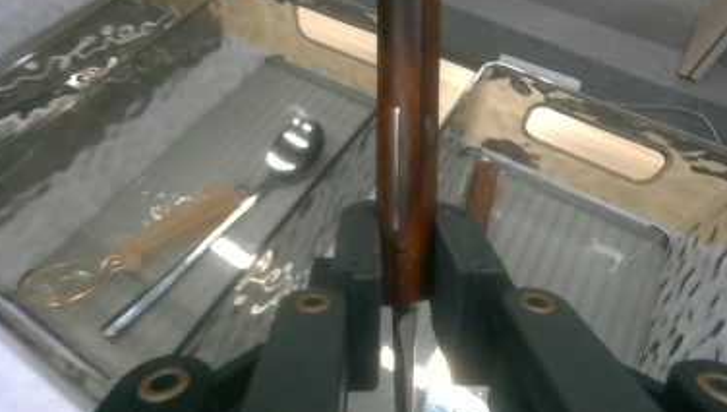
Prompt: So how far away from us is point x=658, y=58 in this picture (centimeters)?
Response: 141.5 centimeters

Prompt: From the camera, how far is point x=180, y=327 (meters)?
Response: 0.242 meters

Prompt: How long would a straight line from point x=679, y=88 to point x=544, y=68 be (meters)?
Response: 0.428 meters

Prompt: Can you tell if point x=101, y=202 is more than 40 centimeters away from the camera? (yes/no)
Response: no

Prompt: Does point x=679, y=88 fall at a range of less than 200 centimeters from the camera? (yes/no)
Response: yes

